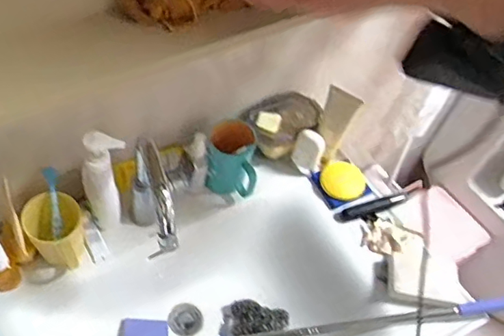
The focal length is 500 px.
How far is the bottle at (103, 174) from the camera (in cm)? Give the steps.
Edges: (106, 133), (100, 227)
Actual span ≈ 14.3 cm
Span in pixels = √((106 - 100)² + (227 - 133)²) = 94 px
Depth = focal length · actual span / span in pixels = 500 · 14.3 / 94 = 76.1 cm
